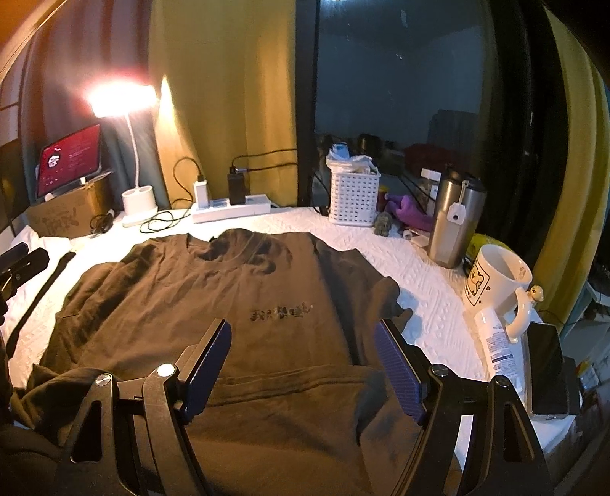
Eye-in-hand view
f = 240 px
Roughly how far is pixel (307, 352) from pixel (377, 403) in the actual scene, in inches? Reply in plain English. The distance from pixel (307, 352) to pixel (377, 403) is 3.5 inches.
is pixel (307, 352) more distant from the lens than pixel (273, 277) nope
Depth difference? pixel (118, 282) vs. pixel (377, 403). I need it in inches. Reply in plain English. In this image, pixel (118, 282) is behind pixel (377, 403) by roughly 4.3 inches.
